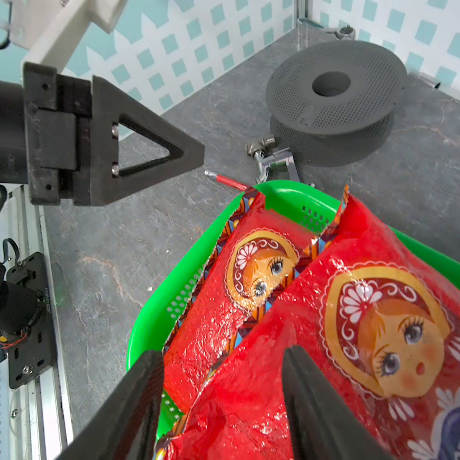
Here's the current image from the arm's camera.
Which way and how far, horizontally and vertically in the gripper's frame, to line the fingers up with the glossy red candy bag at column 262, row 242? 35 mm to the right, 30 mm down.
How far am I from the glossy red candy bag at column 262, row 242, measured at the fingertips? Approx. 147 mm.
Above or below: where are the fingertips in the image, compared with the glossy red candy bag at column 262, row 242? Below.
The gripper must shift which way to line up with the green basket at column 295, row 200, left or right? Right.
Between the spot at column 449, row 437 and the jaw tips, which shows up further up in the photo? The jaw tips.
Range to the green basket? Approx. 302 mm.
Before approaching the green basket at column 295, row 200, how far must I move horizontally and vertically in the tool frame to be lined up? 83 mm to the right, 24 mm down.
